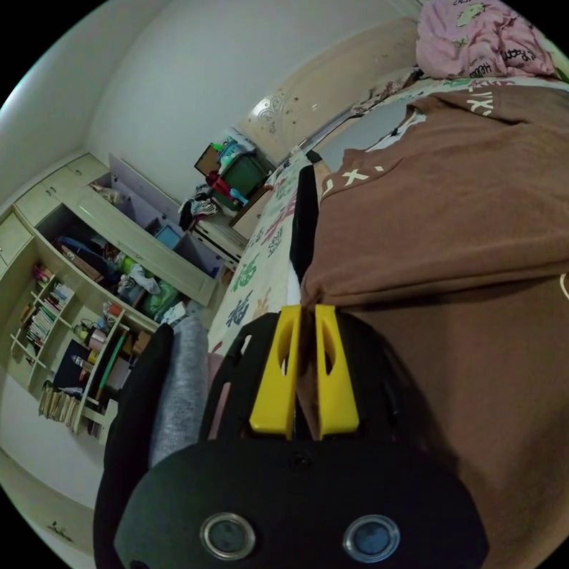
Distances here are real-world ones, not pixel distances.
**Question:** Calculate the distance from pixel (152, 316) to pixel (149, 267).
**Answer:** Approx. 0.63 m

**Question:** Find the depth of pixel (186, 432).
**Answer:** Approx. 0.14 m

**Question:** Please verify whether the lens is less than 1 m from pixel (136, 241).
**Answer:** Nope

